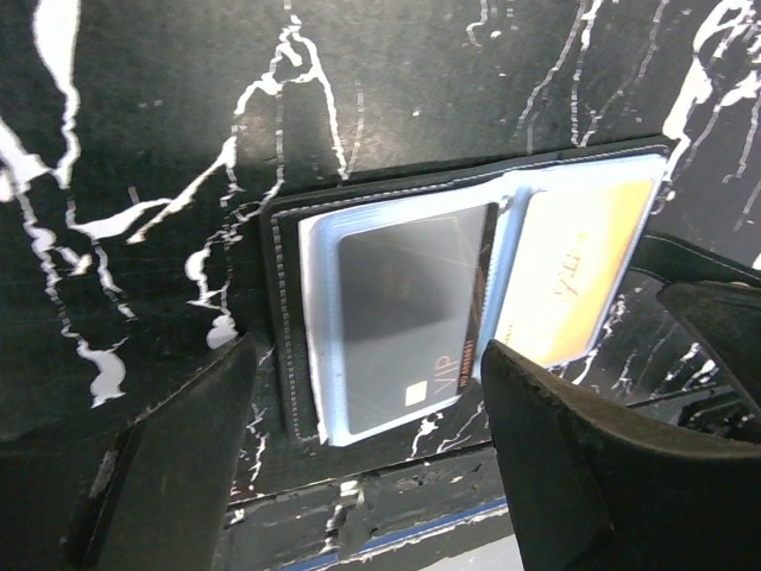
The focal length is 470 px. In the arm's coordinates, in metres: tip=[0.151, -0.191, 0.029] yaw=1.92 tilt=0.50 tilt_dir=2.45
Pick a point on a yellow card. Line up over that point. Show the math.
Yellow card: at (577, 234)
Going straight down, the gripper lands at: (360, 339)
Error right in the image: about 0.085 m
Error up in the image: about 0.020 m
Image right, in the arm's axes = (cos(yaw), sin(yaw)) = (cos(1.92), sin(1.92)) = (-0.342, 0.940)
Image up, in the arm's axes = (-sin(yaw), cos(yaw)) = (-0.940, -0.342)
Move = error right * image right + error up * image up = 0.085 * (-0.342, 0.940) + 0.020 * (-0.940, -0.342) = (-0.048, 0.073) m
New position = tip + move = (0.151, -0.191) + (-0.048, 0.073) = (0.103, -0.118) m
Length of the move = sqrt((-0.048)^2 + 0.073^2) = 0.087 m
Already lined up (within 0.02 m)? 0.087 >= 0.02, so no
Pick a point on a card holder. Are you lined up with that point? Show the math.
Card holder: at (297, 223)
Going straight down, the gripper lands at: (360, 339)
Error right in the image: about -0.015 m
Error up in the image: about 0.043 m
Image right, in the arm's axes = (cos(yaw), sin(yaw)) = (cos(1.92), sin(1.92)) = (-0.342, 0.940)
Image up, in the arm's axes = (-sin(yaw), cos(yaw)) = (-0.940, -0.342)
Move = error right * image right + error up * image up = -0.015 * (-0.342, 0.940) + 0.043 * (-0.940, -0.342) = (-0.035, -0.029) m
New position = tip + move = (0.151, -0.191) + (-0.035, -0.029) = (0.116, -0.220) m
Length of the move = sqrt((-0.035)^2 + (-0.029)^2) = 0.045 m
Lined up (within 0.02 m)? 0.045 >= 0.02, so no
